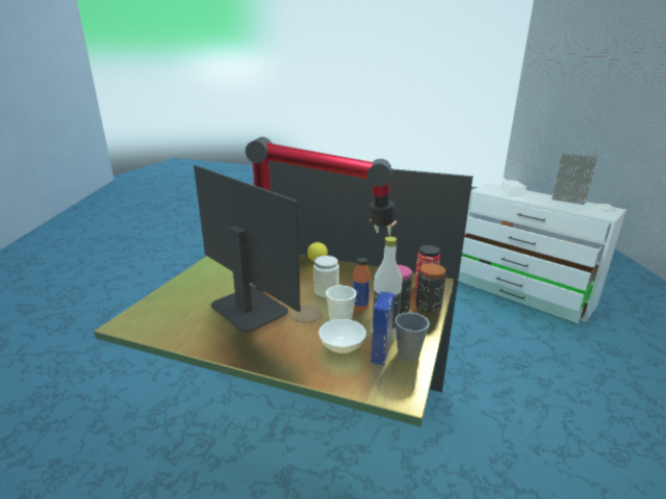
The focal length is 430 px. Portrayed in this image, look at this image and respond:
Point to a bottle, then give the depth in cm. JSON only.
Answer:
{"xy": [361, 285], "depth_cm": 133.0}

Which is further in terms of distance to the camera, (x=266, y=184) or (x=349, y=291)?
(x=266, y=184)

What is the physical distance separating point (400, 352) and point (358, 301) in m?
0.258

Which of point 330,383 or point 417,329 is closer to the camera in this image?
point 330,383

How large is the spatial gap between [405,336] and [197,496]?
3.694ft

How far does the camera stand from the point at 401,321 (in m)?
1.162

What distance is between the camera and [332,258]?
1439 mm

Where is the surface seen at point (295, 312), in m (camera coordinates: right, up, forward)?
(-0.120, -0.198, 1.348)

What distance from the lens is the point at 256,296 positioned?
1.423 metres

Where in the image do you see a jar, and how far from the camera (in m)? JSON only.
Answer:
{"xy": [430, 288], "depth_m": 1.318}

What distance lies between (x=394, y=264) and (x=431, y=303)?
268mm

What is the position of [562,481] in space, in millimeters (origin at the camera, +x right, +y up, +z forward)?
(904, -917, 1688)

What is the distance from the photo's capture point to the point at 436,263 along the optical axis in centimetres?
142.6

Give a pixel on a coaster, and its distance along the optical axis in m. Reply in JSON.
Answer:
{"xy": [307, 314], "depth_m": 1.338}

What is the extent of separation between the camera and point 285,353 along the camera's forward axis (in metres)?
1.165

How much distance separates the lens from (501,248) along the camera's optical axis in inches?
109.58

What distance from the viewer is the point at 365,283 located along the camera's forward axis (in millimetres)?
1330

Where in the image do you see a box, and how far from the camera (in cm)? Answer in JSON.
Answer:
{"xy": [382, 327], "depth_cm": 108.0}

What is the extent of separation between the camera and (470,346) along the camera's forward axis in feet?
8.125

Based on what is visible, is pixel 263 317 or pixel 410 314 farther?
pixel 263 317

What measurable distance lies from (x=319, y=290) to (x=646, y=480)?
1526mm
